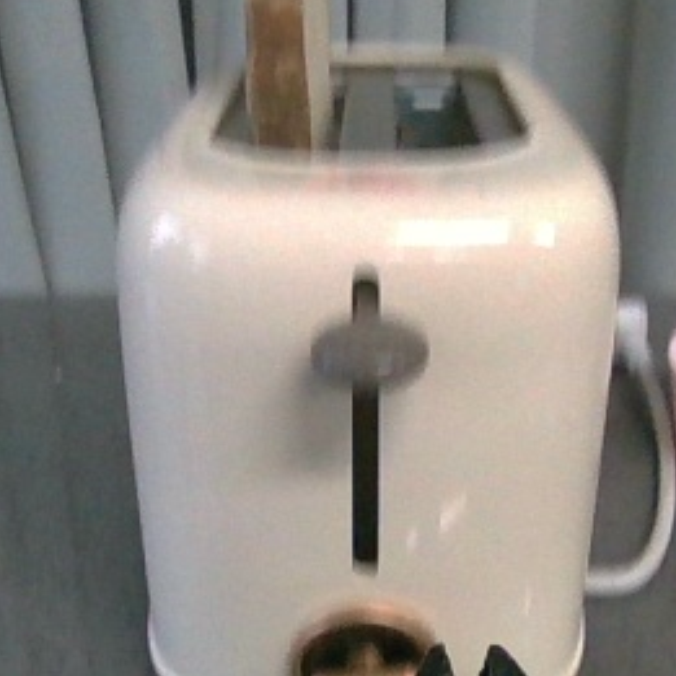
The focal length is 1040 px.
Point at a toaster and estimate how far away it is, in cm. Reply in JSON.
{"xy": [366, 319], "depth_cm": 21.9}
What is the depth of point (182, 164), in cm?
25.1
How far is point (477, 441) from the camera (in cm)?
24.4
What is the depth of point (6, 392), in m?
0.505
